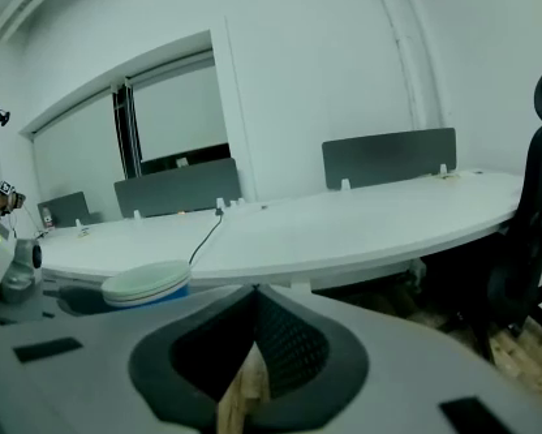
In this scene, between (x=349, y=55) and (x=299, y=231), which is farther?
(x=349, y=55)

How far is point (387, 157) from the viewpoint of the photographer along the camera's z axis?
0.878 metres

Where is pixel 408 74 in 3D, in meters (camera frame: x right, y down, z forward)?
(0.779, -0.756, 0.810)

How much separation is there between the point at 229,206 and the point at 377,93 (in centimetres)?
100.9

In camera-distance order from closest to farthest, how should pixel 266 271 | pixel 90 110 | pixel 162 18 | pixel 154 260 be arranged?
1. pixel 266 271
2. pixel 154 260
3. pixel 162 18
4. pixel 90 110

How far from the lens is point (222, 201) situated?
38.85 inches

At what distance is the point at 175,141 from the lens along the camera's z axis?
115.3 centimetres

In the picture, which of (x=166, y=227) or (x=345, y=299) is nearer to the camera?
(x=166, y=227)

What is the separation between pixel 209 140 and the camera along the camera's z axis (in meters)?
1.148

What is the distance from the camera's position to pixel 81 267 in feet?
1.678

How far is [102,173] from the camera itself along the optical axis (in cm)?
117.1

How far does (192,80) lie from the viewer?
3.372ft

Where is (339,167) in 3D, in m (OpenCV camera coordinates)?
(0.331, -0.233, 0.908)

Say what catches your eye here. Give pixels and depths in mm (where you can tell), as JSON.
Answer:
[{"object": "black office chair", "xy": [534, 213]}, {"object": "curved white table", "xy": [366, 219], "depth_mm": 579}]

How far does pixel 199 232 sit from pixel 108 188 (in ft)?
3.610

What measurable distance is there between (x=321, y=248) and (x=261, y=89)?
864mm

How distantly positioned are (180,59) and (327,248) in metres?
1.383

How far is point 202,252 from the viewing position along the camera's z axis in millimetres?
550
